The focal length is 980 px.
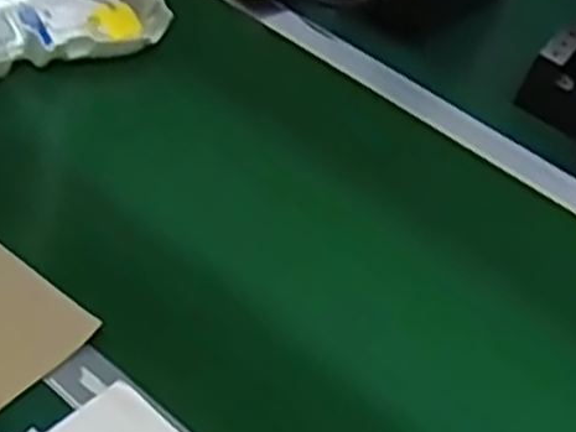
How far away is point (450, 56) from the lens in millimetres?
1051

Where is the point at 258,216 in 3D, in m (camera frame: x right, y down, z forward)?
(-0.039, 0.000, 1.264)

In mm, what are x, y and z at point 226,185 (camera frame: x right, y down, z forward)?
(-78, -38, 1216)

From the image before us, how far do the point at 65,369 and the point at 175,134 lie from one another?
22.04 inches

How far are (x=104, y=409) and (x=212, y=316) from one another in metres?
0.80

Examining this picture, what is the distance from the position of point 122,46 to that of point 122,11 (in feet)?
0.13

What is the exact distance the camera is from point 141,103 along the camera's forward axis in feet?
3.42

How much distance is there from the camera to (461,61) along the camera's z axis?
110.1 centimetres

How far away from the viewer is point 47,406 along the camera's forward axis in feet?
1.93

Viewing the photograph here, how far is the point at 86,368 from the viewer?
24.27 inches

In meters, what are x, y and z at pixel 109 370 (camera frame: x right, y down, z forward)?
(-0.116, 0.100, 0.623)

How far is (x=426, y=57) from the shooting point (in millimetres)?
1008

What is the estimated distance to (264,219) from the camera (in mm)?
1259

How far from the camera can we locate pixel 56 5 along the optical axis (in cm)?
88.5
